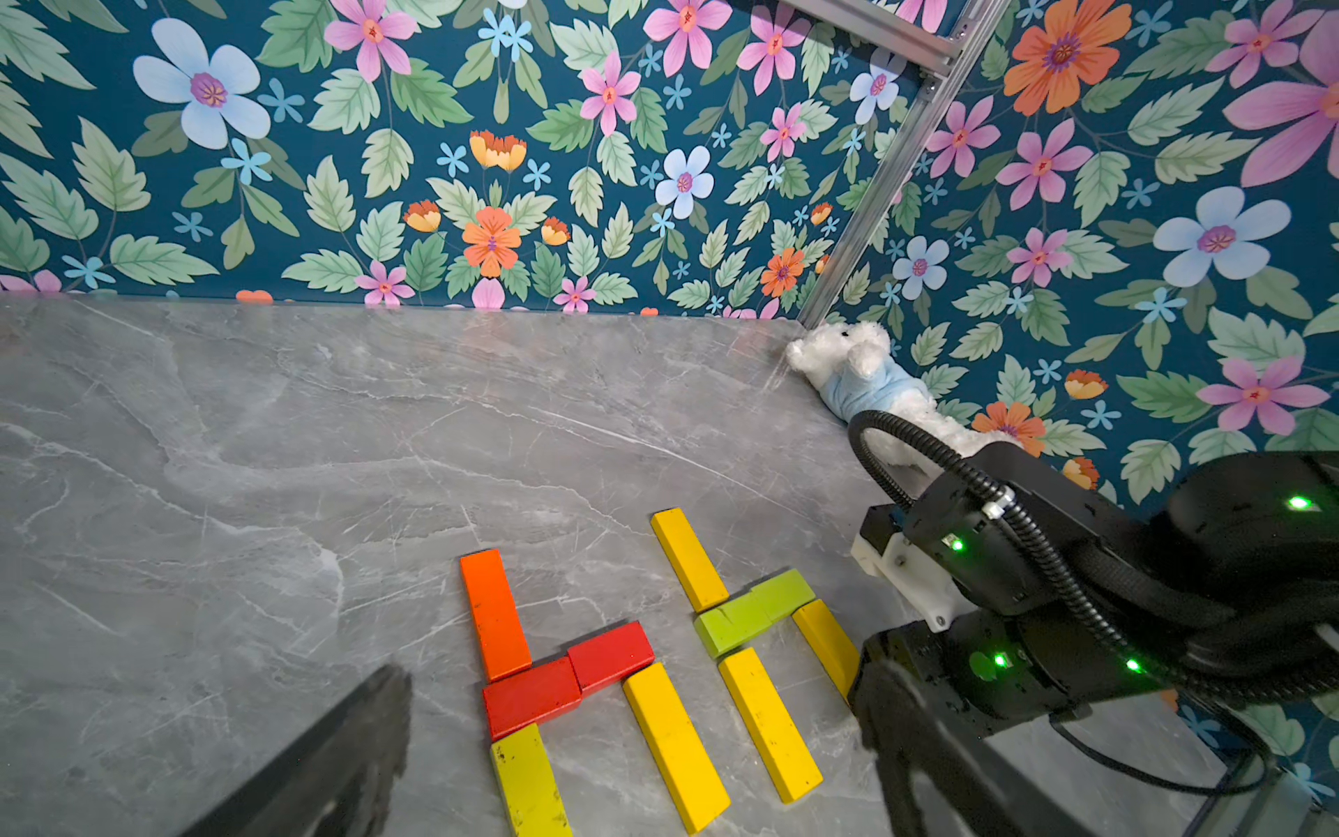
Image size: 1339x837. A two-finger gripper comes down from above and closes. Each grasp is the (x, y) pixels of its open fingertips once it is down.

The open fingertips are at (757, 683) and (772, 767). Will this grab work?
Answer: No

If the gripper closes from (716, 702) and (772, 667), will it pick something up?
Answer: Yes

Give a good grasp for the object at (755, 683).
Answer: [[718, 718], [792, 697]]

